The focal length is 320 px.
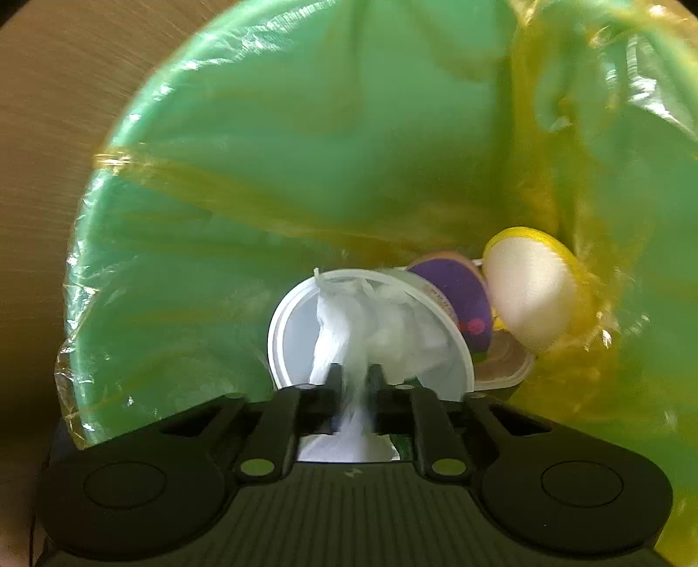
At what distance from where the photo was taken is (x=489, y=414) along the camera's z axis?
71 millimetres

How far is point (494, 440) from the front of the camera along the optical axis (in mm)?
60

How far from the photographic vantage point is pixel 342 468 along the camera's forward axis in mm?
56

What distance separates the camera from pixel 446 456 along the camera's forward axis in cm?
5.8

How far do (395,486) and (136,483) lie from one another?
0.05m

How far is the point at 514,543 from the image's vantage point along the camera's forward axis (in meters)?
0.04

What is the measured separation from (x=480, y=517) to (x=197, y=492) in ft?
0.16

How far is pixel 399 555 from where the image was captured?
1.43 inches

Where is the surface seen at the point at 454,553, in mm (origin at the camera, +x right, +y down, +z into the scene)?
(15, 39, 35)

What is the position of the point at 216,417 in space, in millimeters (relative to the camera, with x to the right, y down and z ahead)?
(-34, 30, 71)

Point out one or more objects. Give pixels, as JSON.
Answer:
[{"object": "clear plastic tub", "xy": [506, 362]}, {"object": "white round plastic cup", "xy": [292, 340]}, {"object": "green bin", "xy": [183, 271]}, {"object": "white crumpled tissue", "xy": [362, 332]}, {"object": "yellowish transparent liner", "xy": [554, 144]}]

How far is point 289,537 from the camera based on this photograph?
3.9 cm

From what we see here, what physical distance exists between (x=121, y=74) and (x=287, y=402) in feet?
0.55

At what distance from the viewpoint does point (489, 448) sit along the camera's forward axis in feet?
0.20
